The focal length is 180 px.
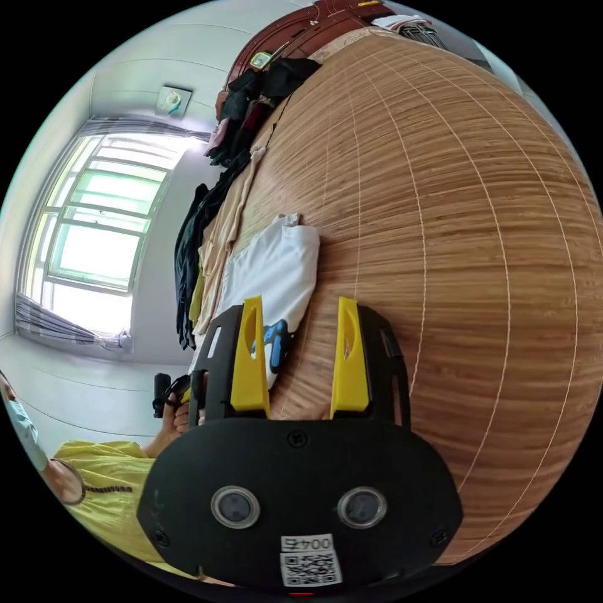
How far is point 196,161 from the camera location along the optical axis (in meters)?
2.174

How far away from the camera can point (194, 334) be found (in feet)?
3.254

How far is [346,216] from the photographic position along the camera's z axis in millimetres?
292

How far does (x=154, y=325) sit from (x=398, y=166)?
3328mm

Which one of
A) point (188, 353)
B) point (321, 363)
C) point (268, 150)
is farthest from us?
point (188, 353)

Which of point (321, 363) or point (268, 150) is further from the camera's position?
point (268, 150)

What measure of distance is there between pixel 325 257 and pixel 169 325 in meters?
3.089

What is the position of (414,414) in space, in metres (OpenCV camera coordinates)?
(0.125, 0.120, 0.150)

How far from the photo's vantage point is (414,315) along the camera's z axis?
185 millimetres

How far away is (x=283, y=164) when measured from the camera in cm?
55.1

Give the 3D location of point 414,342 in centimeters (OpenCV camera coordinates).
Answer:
(13.2, 4.2, 17.9)

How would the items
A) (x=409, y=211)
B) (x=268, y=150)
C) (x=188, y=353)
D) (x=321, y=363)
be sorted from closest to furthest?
(x=409, y=211), (x=321, y=363), (x=268, y=150), (x=188, y=353)

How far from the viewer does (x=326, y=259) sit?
12.29 inches

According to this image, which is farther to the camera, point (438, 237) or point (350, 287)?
point (350, 287)

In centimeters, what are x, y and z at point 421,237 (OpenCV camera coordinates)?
(15.7, -9.0, 18.8)

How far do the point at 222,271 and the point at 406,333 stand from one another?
2.913 ft

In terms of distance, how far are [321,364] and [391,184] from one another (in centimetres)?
31.5

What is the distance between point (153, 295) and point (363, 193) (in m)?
3.134

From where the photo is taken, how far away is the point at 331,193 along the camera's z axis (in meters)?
0.328

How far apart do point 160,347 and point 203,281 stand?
2.333 metres

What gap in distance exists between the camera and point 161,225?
84.55 inches

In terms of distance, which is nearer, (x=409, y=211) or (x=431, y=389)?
(x=431, y=389)

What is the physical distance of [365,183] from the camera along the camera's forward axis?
0.265 m
